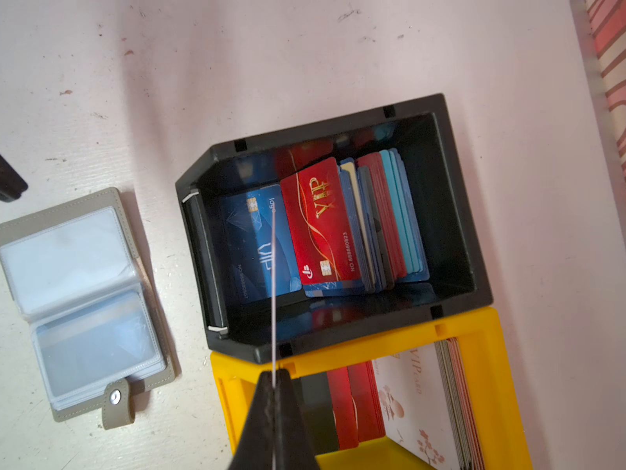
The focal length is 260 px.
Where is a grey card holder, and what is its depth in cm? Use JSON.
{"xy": [82, 291], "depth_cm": 21.2}
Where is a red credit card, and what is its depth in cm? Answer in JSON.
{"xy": [311, 190], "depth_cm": 20.8}
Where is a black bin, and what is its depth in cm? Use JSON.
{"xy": [246, 163], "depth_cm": 17.0}
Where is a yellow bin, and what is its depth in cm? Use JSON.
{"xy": [475, 327], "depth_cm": 15.5}
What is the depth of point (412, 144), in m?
0.183
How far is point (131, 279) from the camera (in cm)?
21.6
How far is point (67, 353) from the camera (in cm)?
21.2
